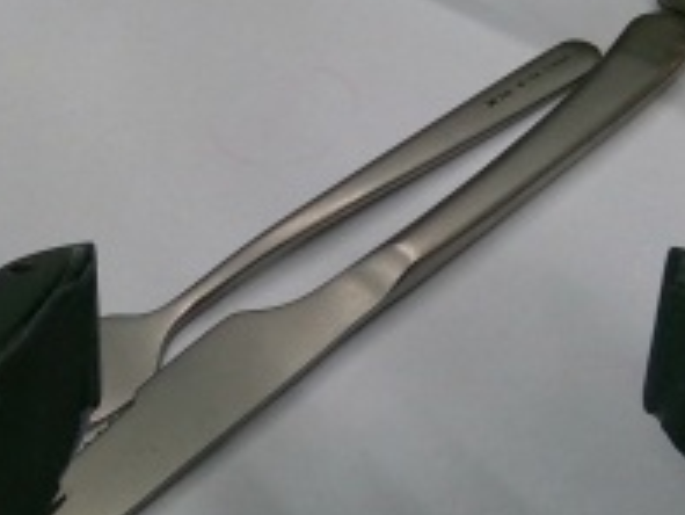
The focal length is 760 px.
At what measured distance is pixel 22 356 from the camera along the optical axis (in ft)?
0.24

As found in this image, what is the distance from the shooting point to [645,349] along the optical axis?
14.4cm

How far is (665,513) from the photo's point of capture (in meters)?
0.13

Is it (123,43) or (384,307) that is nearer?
(384,307)

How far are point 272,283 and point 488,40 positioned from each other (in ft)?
0.31

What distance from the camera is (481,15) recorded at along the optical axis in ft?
0.70

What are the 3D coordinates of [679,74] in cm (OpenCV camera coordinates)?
(8.3, -4.5, 19.0)

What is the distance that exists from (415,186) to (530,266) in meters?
0.03

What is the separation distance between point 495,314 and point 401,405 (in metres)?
0.03

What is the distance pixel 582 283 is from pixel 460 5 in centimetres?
10.1

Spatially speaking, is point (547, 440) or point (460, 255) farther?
point (460, 255)

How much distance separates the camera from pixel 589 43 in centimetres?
19.8

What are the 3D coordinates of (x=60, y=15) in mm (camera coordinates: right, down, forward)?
(-91, -78, 237)

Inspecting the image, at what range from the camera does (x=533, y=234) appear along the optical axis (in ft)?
0.54

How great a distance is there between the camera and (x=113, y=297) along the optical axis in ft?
0.54

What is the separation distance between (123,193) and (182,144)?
0.81 inches

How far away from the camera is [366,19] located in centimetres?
21.8

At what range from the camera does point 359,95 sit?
197mm

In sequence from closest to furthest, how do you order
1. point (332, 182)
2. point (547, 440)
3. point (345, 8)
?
point (547, 440) → point (332, 182) → point (345, 8)

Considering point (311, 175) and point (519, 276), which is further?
point (311, 175)

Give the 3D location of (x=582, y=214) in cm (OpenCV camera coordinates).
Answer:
(5.1, -0.9, 16.6)

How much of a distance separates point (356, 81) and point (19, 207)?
0.09 metres

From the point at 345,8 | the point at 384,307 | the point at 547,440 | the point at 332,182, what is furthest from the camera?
the point at 345,8
